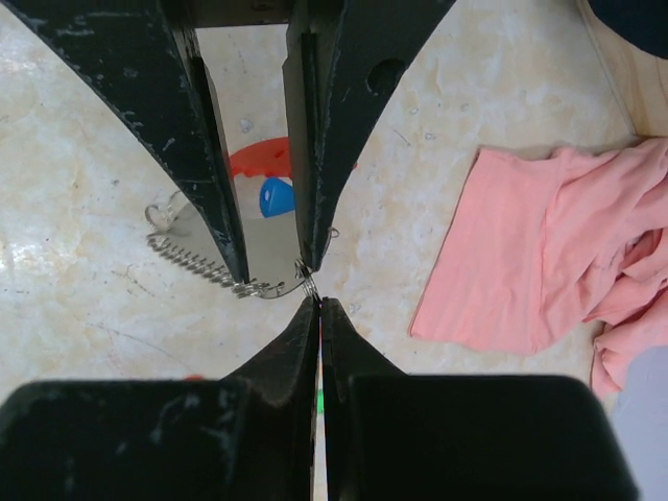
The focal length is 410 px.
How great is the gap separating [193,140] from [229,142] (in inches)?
7.72

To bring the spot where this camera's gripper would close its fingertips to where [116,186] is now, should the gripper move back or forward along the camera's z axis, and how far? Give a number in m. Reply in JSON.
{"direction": "forward", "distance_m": 0.105}

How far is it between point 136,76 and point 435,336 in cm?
36.6

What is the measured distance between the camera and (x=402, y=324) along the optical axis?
376 mm

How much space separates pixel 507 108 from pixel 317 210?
29.8cm

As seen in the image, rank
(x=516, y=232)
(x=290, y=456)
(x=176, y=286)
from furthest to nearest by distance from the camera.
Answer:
1. (x=516, y=232)
2. (x=176, y=286)
3. (x=290, y=456)

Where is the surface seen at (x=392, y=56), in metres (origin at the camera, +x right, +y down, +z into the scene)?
(0.011, -0.036, 0.075)

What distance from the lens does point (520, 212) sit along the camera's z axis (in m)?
0.37

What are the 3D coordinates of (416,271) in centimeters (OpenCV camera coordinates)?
(7.4, 1.6, 36.3)

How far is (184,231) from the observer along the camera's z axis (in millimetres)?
276

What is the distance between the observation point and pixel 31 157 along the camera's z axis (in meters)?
0.23

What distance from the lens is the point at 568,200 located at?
384 millimetres

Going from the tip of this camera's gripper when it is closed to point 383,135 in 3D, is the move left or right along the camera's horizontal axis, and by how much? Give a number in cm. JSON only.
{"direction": "right", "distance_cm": 4.1}

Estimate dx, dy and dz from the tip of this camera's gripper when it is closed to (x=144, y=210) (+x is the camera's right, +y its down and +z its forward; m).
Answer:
(-0.119, -0.048, 0.116)

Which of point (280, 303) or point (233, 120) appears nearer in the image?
point (233, 120)

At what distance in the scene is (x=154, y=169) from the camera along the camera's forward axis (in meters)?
0.26

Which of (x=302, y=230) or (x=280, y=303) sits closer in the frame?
(x=302, y=230)

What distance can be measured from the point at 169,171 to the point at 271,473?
71 mm

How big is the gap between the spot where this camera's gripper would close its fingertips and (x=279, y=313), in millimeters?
183

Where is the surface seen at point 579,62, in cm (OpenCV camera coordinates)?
(21.7, -17.0, 35.7)

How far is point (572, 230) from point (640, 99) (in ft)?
0.42

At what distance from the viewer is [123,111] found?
0.245 ft

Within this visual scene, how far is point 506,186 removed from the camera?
359mm

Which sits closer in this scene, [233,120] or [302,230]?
[302,230]

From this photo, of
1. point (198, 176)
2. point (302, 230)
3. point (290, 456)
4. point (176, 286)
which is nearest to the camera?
point (290, 456)

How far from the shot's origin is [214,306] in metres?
0.30

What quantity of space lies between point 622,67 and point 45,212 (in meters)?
0.46
